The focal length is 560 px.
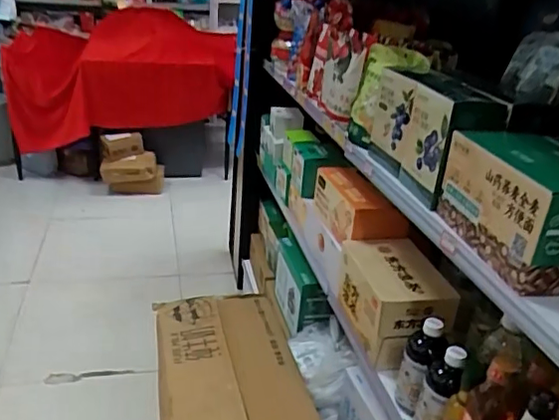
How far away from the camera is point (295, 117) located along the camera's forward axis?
182.8 centimetres

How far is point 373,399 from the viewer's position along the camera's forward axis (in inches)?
43.83

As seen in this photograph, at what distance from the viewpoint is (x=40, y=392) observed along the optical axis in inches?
71.82

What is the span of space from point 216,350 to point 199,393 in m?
0.139

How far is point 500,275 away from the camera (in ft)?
2.249

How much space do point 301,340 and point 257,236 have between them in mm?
825

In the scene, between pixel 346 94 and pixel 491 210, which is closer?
pixel 491 210

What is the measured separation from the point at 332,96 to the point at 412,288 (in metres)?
0.475

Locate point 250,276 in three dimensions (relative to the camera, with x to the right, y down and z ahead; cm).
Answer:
(-12.1, 27.3, 232.2)

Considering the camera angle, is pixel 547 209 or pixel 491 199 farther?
pixel 491 199

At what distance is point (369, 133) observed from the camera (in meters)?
1.109

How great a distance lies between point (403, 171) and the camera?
96.1 centimetres

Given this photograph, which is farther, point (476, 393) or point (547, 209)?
point (476, 393)

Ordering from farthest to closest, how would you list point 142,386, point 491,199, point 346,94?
point 142,386 → point 346,94 → point 491,199

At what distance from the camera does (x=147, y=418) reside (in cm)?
182.6

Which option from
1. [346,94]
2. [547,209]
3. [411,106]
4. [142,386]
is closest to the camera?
[547,209]

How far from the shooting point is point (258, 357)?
1.313 m

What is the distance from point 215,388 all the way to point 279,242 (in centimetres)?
72.3

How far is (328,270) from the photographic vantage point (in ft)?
4.355

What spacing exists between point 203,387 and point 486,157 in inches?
31.19

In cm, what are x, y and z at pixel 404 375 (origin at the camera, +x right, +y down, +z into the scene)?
(21.1, 28.0, 95.2)

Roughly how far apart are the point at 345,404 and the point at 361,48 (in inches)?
30.24

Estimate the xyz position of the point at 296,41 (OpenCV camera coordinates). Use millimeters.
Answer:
(52, -507, 1692)
